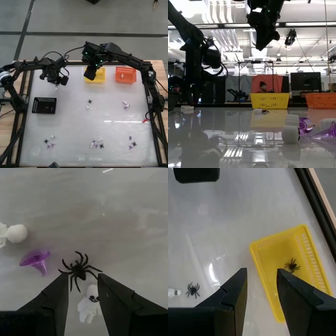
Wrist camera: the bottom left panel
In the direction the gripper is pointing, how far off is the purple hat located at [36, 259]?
12 mm.
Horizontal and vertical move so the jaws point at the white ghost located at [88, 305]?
6 mm to the right; 28 mm down.
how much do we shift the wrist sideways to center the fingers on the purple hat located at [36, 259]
36 mm to the left.
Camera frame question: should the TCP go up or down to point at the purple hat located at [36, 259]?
Up.
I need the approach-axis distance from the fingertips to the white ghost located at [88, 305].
7 mm.
